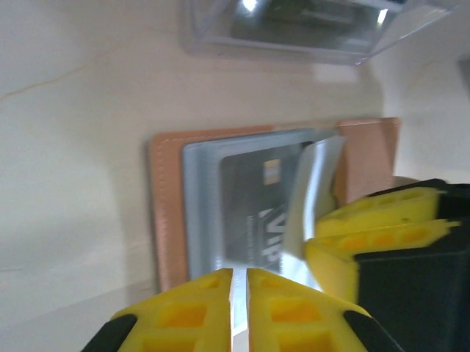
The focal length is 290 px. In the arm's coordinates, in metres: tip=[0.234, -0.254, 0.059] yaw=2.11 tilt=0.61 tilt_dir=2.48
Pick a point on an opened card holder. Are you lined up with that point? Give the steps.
Opened card holder: at (165, 206)
Going straight down, the gripper lands at: (195, 242)
Gap right in the image ≈ -0.009 m
Gap up in the image ≈ 0.017 m
Image right, in the arm's axes = (cos(yaw), sin(yaw)) = (cos(2.11), sin(2.11)) = (-0.513, 0.858)
Image up, in the arm's axes = (-sin(yaw), cos(yaw)) = (-0.858, -0.513)
Move = gap right × image right + gap up × image up = -0.009 × (-0.513, 0.858) + 0.017 × (-0.858, -0.513) = (-0.010, -0.016) m
Goal = tip + move = (0.234, -0.254) + (-0.010, -0.016) = (0.224, -0.270) m
Length of the move = √((-0.010)² + (-0.016)²) = 0.019 m
Lined up (within 0.02 m)? 0.019 < 0.02, so yes
